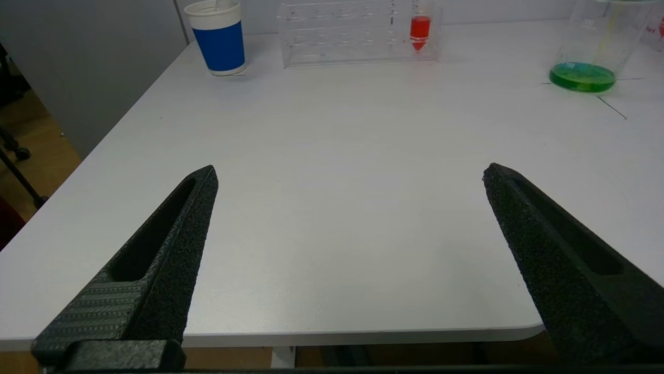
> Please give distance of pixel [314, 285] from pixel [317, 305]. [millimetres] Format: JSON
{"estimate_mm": 15}
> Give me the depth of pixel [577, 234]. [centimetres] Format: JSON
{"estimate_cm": 8.5}
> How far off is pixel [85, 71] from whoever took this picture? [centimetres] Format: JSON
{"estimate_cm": 79.4}
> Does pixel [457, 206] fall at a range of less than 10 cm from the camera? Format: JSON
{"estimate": false}
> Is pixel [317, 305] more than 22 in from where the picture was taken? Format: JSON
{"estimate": false}
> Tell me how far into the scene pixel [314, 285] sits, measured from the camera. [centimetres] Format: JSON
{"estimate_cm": 24.3}
